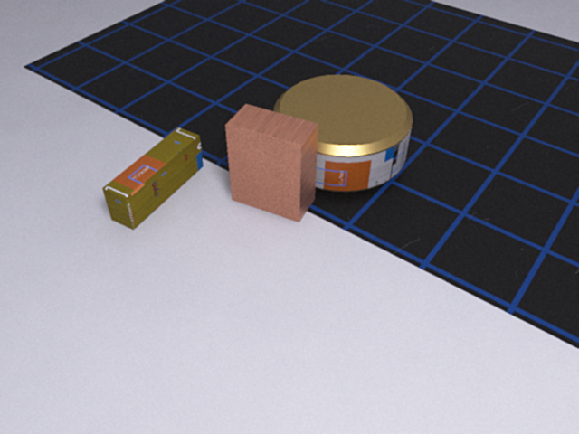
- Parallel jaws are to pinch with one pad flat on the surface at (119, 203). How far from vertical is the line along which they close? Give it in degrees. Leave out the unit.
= 90
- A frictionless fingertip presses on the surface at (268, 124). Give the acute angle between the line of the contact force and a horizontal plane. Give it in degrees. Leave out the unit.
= 90
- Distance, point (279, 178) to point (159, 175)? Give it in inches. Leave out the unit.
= 3
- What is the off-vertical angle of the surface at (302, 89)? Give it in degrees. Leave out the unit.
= 90
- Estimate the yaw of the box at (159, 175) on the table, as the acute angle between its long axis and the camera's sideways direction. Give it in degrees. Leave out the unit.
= 60
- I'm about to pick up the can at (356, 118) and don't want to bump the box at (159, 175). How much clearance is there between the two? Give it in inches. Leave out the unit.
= 2
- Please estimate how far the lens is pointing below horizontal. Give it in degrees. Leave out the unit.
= 44
